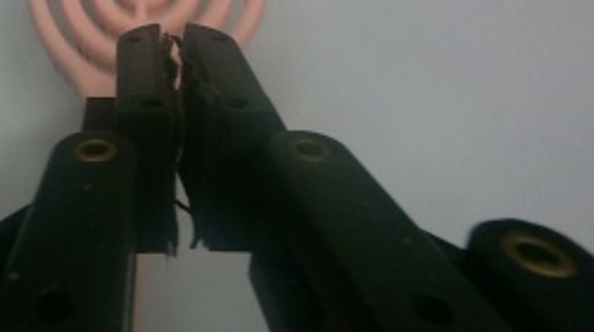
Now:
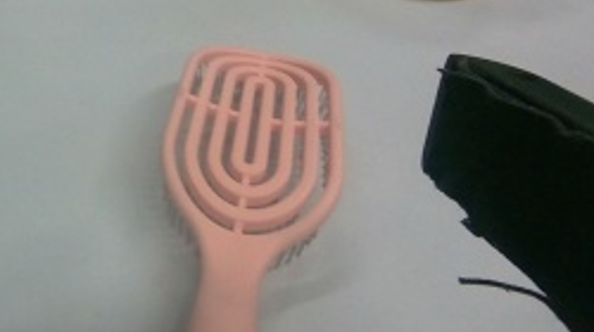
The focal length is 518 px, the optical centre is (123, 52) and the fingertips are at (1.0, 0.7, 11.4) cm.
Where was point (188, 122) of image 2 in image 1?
out of view
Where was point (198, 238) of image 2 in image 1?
[75, 83]
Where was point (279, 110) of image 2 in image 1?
out of view
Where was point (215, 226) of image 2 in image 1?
[97, 69]
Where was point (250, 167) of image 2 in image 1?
out of view
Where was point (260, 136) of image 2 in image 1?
out of view
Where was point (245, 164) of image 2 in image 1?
out of view
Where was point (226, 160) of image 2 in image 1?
out of view
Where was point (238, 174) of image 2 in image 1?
[131, 0]
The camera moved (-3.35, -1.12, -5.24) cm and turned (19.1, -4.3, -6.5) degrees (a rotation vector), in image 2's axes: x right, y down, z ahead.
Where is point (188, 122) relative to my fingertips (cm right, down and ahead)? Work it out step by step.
In image 1: out of view, so can't triangulate
Depth by eye: about 22.9 cm
Right of the camera = (x - centre x) * depth / focal length = (188 - 123) * 22.9 / 518 = 2.9 cm
Down from the camera = (y - centre y) * depth / focal length = (122 - 52) * 22.9 / 518 = 3.1 cm
Offset = (right, down, depth) - fingertips = (2.9, 3.1, 22.9) - (1.0, 0.7, 11.4) = (1.9, 2.4, 11.5) cm
Would the fingertips close on that exact spot? no
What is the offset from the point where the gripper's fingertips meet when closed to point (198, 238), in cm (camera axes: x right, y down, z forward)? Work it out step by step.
In image 1: (75, 83)
Lens distortion: small
Corrected for the turn = (75, 83) rotated by (-19.1, 4.3, 6.5) degrees = (98, 262)
Parallax in x = 98 - 198 = -100 px
Pixels from centre = 98 - 123 = -25 px
Depth = (focal length * move right - pixels from centre * move ahead) / parallax = (518 * (-3.35) - (-25) * (-5.24)) / (-100) = (-1735.3 - 131) / (-100) = -1866.3 / (-100) = 18.7 cm
Right of the camera = (x - centre x) * depth / focal length = (198 - 123) * 18.7 / 518 = 2.7 cm
Down from the camera = (y - centre y) * depth / focal length = (238 - 52) * 18.7 / 518 = 6.7 cm
Offset = (right, down, depth) - fingertips = (2.7, 6.7, 18.7) - (1.0, 0.7, 11.4) = (1.7, 6.0, 7.3) cm
Would the fingertips close on that exact spot? no
